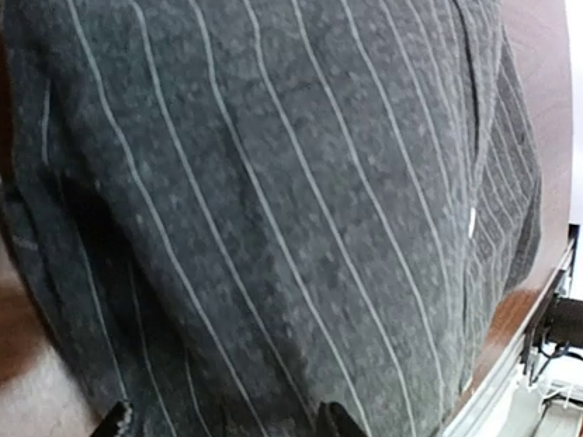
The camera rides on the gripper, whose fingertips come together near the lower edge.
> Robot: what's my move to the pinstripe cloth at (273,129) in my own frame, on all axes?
0.9 centimeters to the right / 5.6 centimeters up / 3.0 centimeters forward
